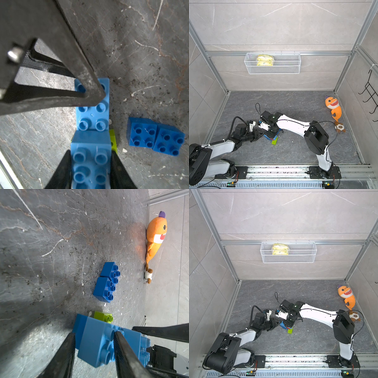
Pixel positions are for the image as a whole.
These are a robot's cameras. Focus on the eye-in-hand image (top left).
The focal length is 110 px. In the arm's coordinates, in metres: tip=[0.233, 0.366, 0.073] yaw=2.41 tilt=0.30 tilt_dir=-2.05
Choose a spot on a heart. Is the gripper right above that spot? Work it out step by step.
Heart: pixel (92, 114)
Spot straight below the gripper: (93, 155)
Gap right in the picture ≈ -0.002 m
Gap up in the picture ≈ 0.033 m
Picture right, in the arm's axes = (cos(yaw), sin(yaw)) = (cos(2.41), sin(2.41)) = (-0.744, 0.668)
Picture up, in the arm's axes = (-sin(yaw), cos(yaw)) = (-0.668, -0.744)
Move = gap right × picture right + gap up × picture up = -0.002 × (-0.744, 0.668) + 0.033 × (-0.668, -0.744) = (-0.021, -0.026) m
New position = tip + move = (0.233, 0.366) + (-0.021, -0.026) = (0.212, 0.340) m
Length of the move = √((-0.021)² + (-0.026)²) = 0.033 m
Lined up (within 0.02 m)? 0.033 ≥ 0.02, so no
